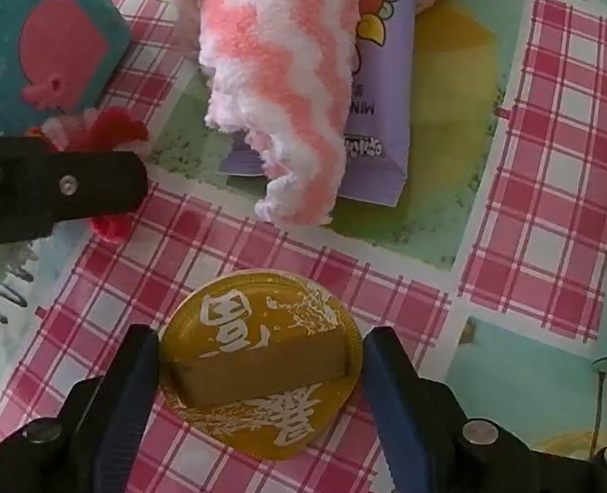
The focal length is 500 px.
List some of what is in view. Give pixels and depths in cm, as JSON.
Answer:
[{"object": "yellow disc", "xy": [263, 362], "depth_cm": 11.0}, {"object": "table", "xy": [513, 155], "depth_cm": 15.0}, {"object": "pink-and-white fluffy cloth", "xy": [288, 24], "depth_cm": 10.8}, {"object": "purple snack packet", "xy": [386, 88], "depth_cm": 13.5}]

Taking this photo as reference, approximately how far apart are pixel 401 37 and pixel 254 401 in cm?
10.7

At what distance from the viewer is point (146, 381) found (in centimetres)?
10.3

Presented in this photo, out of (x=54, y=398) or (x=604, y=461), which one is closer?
(x=604, y=461)

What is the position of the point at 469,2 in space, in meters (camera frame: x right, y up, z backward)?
(0.067, 0.094, -0.170)

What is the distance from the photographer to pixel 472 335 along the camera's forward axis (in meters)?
0.138

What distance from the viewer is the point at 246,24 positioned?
10.7 cm

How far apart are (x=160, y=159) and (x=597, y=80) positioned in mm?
166

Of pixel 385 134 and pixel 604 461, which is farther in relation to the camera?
pixel 385 134

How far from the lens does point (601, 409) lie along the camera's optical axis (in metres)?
0.122

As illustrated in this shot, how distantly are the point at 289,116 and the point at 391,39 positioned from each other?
4.7 centimetres

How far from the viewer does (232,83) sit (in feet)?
0.352

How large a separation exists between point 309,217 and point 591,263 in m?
0.090

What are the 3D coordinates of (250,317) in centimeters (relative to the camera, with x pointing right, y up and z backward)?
(-1.2, -1.6, -11.2)

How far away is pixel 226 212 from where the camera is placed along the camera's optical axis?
6.46 inches

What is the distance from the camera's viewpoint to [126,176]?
14.7cm

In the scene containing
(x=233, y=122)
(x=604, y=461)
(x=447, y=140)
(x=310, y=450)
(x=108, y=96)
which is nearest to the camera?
(x=604, y=461)

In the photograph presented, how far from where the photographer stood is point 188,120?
17.8 cm
